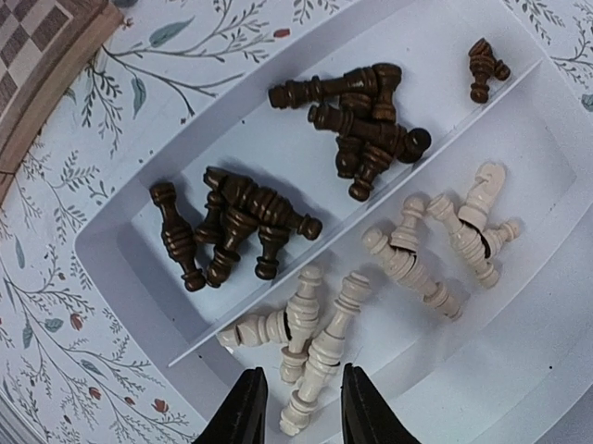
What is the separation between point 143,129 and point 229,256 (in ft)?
0.31

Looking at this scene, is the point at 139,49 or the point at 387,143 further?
the point at 139,49

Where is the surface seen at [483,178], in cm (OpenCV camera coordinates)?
(9.8, -2.2, 14.7)

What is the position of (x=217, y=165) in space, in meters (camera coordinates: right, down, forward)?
(-0.043, -0.029, 0.163)

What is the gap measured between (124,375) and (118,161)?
0.14 metres

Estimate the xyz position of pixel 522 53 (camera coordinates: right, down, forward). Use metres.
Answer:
(0.131, -0.097, 0.134)

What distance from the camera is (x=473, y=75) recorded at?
152 mm

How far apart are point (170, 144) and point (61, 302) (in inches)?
5.77

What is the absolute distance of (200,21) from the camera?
0.17 m

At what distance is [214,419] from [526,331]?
18.9 cm

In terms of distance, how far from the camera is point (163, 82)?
0.17m

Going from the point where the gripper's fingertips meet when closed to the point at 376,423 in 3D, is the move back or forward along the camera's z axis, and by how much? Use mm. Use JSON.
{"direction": "back", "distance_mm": 32}

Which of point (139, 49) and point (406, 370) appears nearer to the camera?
point (406, 370)

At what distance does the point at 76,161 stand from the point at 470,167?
0.24 meters

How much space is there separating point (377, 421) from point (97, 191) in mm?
190

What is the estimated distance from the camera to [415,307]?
0.519ft

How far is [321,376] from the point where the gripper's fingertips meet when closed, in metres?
0.07

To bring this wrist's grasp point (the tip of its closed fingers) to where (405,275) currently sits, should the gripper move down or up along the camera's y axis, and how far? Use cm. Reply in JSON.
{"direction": "up", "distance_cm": 2.6}

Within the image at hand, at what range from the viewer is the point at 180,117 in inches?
6.53

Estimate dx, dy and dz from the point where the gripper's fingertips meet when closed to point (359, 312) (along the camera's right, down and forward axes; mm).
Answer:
(29, -6, 57)

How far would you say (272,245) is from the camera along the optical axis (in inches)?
5.96

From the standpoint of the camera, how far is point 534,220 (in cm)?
15.3

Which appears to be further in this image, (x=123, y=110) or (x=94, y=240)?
(x=123, y=110)

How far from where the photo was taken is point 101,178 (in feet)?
0.55

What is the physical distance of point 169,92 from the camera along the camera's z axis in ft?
0.55
